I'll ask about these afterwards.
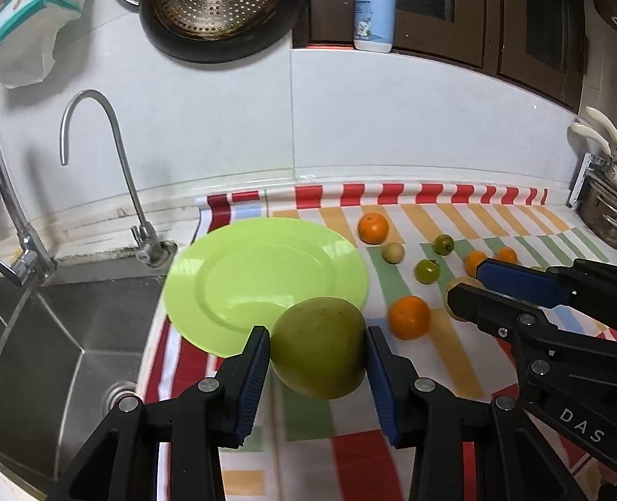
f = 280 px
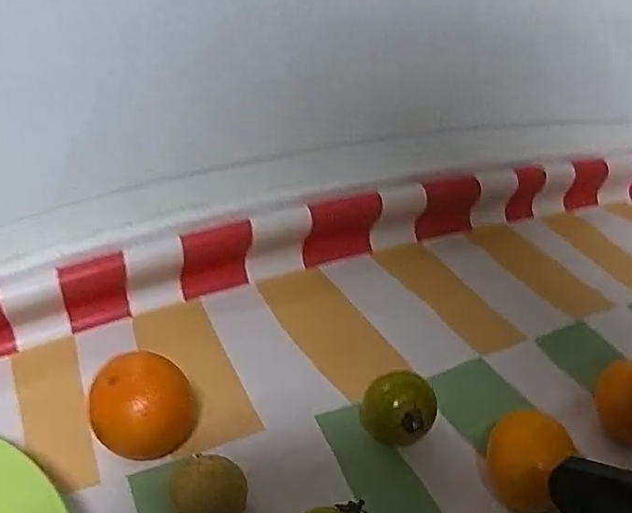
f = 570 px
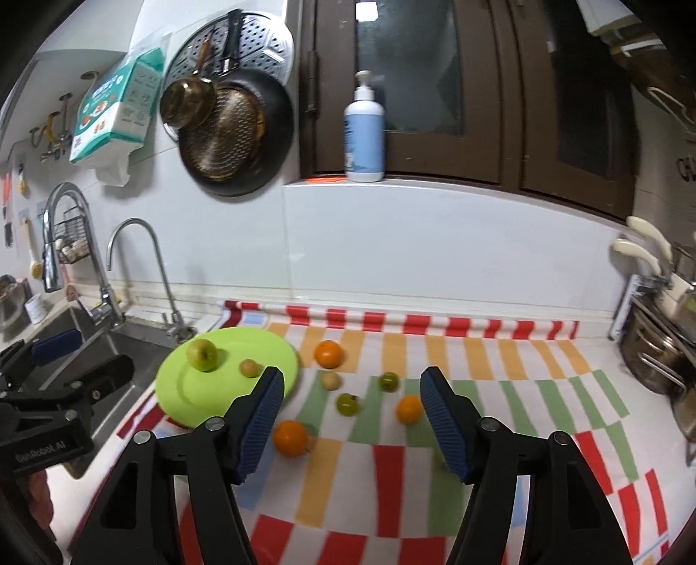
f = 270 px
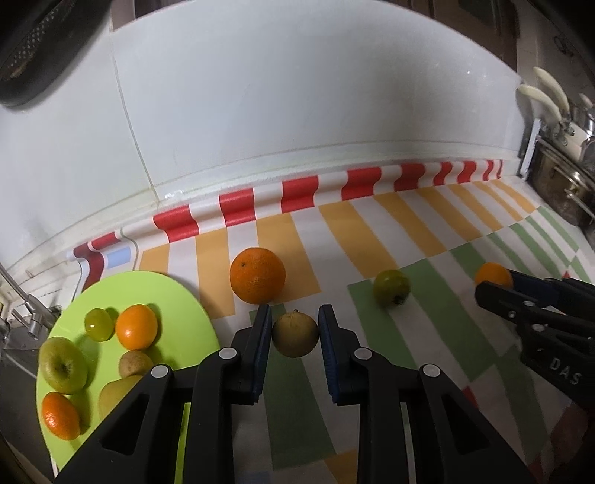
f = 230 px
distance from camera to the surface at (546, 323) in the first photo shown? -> 8.0 cm
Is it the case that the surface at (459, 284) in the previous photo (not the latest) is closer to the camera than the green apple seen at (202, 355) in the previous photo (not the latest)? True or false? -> false
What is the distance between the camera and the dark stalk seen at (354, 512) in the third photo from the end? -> 15.5 cm
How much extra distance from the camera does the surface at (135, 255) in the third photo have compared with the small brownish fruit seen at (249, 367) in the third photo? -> 16.0 cm
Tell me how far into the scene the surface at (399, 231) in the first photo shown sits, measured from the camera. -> 38.5 cm
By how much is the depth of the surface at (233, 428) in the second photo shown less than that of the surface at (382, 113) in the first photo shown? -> 15.9 cm
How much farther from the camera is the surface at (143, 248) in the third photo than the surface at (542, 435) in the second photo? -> 31.7 cm
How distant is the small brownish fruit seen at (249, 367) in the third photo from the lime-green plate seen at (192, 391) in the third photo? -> 9.6 cm
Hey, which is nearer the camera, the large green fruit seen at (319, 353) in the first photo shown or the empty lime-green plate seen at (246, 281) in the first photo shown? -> the large green fruit
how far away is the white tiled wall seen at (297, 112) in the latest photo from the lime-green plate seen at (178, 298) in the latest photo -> 20.1 cm
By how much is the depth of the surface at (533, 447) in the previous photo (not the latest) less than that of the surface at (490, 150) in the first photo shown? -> 36.2 cm
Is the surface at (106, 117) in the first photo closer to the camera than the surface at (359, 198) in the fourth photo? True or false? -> false
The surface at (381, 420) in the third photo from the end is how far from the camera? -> 19.9 cm
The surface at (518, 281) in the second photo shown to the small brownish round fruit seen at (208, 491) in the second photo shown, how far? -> 21.7 cm
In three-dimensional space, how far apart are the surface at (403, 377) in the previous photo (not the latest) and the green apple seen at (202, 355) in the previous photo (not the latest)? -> 29.2 cm
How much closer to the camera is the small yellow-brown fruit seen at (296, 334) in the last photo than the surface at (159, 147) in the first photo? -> 25.4 cm
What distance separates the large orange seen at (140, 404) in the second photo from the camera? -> 19.2 cm
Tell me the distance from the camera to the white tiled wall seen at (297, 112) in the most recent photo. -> 19.6 cm
